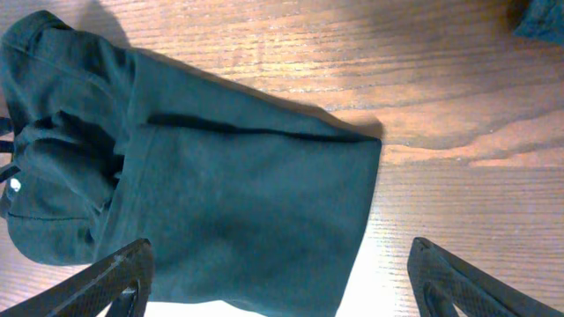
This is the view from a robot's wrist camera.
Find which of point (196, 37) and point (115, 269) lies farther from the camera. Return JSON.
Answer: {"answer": "point (196, 37)"}
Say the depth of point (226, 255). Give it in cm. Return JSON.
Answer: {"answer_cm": 25.1}
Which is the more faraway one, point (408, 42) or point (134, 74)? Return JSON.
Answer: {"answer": "point (134, 74)"}
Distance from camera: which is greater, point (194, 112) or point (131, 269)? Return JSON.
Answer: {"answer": "point (194, 112)"}
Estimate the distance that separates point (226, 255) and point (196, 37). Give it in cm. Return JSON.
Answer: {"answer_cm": 20.2}
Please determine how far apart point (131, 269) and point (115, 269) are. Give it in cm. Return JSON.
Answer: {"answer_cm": 0.9}
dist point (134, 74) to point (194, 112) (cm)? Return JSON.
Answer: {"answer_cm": 7.1}
